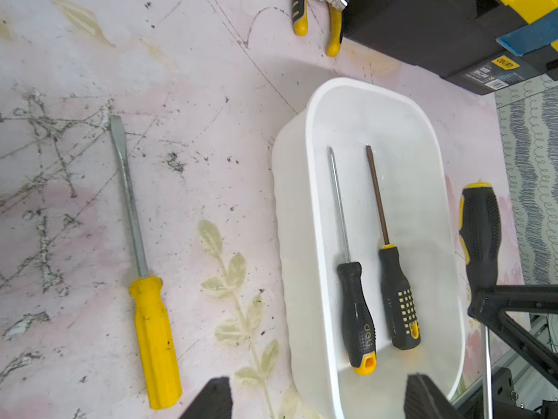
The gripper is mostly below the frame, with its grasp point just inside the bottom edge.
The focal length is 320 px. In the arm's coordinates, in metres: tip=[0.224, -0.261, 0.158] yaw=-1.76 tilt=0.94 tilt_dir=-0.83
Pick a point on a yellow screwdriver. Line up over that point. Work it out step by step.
Yellow screwdriver: pixel (153, 329)
Where the gripper would land: (173, 342)
Error right in the image: about -0.016 m
Error up in the image: about 0.009 m
Image right, in the arm's axes = (cos(yaw), sin(yaw)) = (cos(-1.76), sin(-1.76)) = (-0.188, -0.982)
Image up, in the arm's axes = (-sin(yaw), cos(yaw)) = (0.982, -0.188)
Move = error right * image right + error up * image up = -0.016 * (-0.188, -0.982) + 0.009 * (0.982, -0.188) = (0.012, 0.014) m
Target = tip + move = (0.224, -0.261) + (0.012, 0.014) = (0.236, -0.247) m
Length of the move = sqrt(0.012^2 + 0.014^2) = 0.018 m
Lined up before moving (within 0.02 m)? 0.018 < 0.02, so yes
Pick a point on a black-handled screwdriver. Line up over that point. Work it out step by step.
Black-handled screwdriver: pixel (354, 311)
Where the gripper would land: (173, 342)
Error right in the image: about 0.140 m
Error up in the image: about 0.014 m
Image right, in the arm's axes = (cos(yaw), sin(yaw)) = (cos(-1.76), sin(-1.76)) = (-0.188, -0.982)
Image up, in the arm's axes = (-sin(yaw), cos(yaw)) = (0.982, -0.188)
Move = error right * image right + error up * image up = 0.140 * (-0.188, -0.982) + 0.014 * (0.982, -0.188) = (-0.013, -0.140) m
Target = tip + move = (0.224, -0.261) + (-0.013, -0.140) = (0.211, -0.401) m
Length of the move = sqrt((-0.013)^2 + (-0.140)^2) = 0.141 m
Lined up before moving (within 0.02 m)? 0.141 >= 0.02, so no
